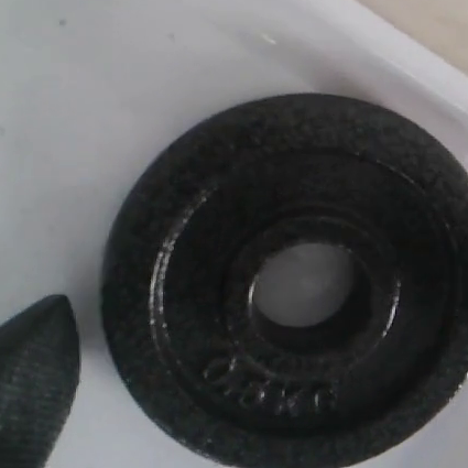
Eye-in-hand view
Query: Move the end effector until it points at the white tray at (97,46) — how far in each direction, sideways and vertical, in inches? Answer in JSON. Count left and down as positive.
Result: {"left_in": 1.8, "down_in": -2.3}
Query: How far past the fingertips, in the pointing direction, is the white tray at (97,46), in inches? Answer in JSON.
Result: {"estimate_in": 0.8}
